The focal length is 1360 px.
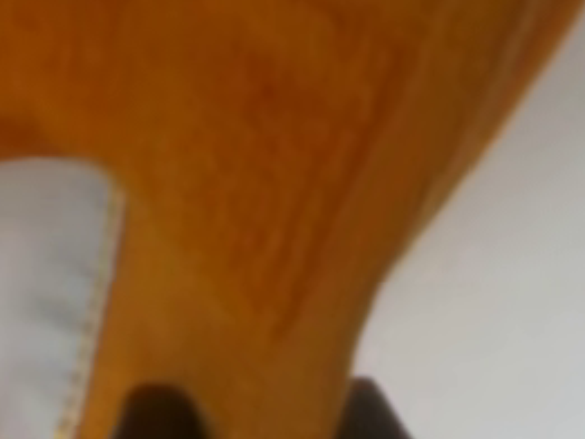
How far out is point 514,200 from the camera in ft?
0.483

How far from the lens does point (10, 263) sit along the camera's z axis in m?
0.137

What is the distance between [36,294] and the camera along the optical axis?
137 mm

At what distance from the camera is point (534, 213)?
0.484 ft

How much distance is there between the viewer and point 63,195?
0.445ft

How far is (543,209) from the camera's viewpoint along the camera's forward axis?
0.147 metres

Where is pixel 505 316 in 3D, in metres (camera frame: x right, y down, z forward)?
(0.023, 0.010, 0.153)

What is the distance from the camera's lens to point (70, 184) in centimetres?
13.6

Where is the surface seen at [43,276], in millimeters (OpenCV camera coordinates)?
(-25, 6, 137)

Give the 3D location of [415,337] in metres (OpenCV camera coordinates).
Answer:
(0.014, 0.013, 0.156)

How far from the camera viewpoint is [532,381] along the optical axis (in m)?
0.156

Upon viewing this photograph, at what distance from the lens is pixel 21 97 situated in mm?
135
